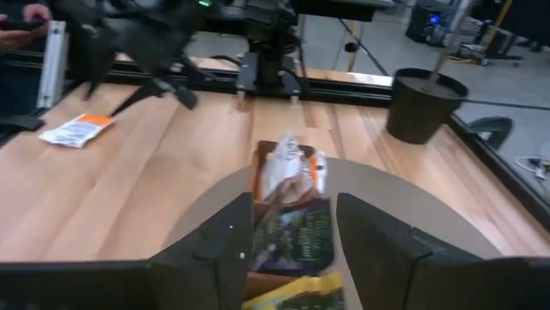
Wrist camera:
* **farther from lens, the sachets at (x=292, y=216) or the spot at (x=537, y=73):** spot at (x=537, y=73)
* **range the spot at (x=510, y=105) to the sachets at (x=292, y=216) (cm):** 345.8
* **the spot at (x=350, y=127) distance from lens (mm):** 507
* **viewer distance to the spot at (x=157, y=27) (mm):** 310
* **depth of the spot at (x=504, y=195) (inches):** 15.8
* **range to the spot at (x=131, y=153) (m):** 0.391
